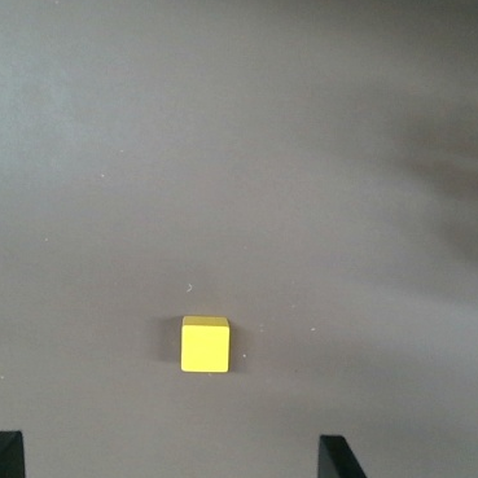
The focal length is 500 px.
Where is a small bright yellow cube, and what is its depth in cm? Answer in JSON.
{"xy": [204, 354], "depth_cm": 52.9}
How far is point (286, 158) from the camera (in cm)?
54.8
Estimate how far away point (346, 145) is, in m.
0.546
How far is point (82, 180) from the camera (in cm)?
55.3
